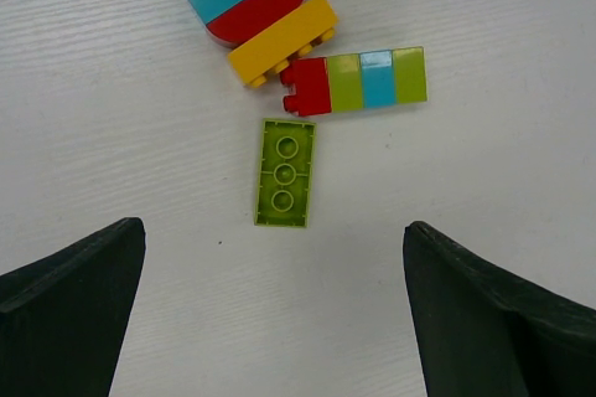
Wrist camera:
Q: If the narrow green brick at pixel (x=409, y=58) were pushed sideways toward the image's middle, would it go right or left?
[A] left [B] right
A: [A] left
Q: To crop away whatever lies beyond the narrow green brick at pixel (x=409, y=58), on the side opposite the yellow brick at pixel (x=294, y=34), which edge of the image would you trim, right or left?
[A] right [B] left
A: [A] right
